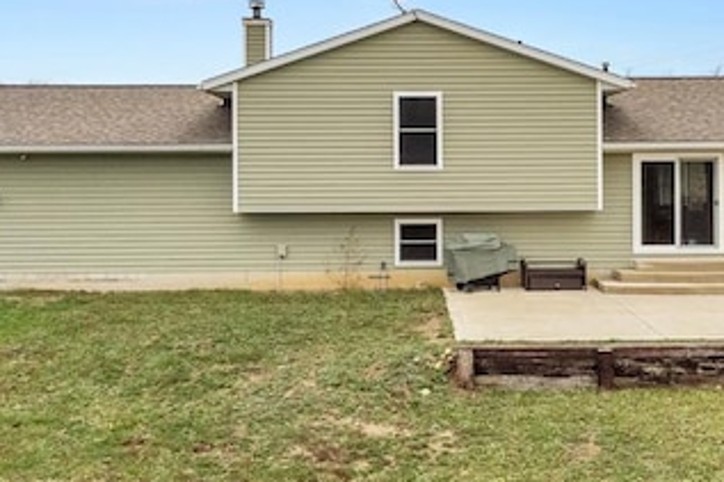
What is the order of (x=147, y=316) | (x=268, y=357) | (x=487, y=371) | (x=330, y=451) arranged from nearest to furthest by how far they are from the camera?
1. (x=330, y=451)
2. (x=487, y=371)
3. (x=268, y=357)
4. (x=147, y=316)

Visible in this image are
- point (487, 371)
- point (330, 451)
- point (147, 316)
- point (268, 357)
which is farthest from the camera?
point (147, 316)

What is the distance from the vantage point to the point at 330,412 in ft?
23.7

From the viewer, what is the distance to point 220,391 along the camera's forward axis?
803 cm

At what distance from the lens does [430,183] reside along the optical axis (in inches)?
489

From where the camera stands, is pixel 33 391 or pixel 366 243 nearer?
pixel 33 391

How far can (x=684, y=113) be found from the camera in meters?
13.3

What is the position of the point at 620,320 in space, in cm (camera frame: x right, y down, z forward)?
(329, 101, 972)

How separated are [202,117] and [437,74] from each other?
4.45m

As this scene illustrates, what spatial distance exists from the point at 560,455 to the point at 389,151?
7212 millimetres

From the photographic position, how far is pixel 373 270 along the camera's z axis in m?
13.1

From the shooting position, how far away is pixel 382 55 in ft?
40.3

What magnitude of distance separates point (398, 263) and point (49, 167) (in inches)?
236

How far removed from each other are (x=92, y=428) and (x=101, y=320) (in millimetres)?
4240

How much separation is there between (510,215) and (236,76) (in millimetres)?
5000

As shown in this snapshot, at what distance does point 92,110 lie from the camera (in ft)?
47.2

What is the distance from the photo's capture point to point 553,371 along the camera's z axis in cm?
755

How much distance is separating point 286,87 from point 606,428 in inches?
309

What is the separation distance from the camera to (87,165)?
13240 mm

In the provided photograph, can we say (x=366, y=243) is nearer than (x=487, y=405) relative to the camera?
No

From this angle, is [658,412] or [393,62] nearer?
[658,412]

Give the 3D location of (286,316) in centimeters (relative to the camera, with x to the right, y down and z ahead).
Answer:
(-102, 102, 1111)

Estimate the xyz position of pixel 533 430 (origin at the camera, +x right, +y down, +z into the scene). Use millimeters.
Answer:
(1443, 1571, 6546)
